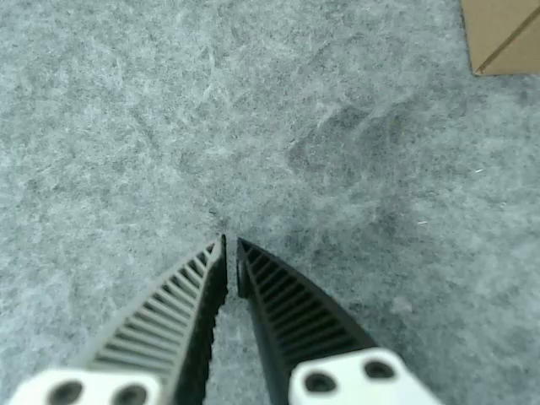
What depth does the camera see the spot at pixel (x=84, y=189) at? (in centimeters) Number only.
15.5
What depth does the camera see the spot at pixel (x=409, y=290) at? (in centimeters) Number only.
14.3
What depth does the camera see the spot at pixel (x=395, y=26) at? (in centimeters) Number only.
16.5
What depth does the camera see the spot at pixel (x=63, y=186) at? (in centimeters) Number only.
15.5
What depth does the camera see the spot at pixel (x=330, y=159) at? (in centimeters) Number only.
15.3
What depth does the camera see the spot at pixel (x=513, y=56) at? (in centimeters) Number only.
14.6
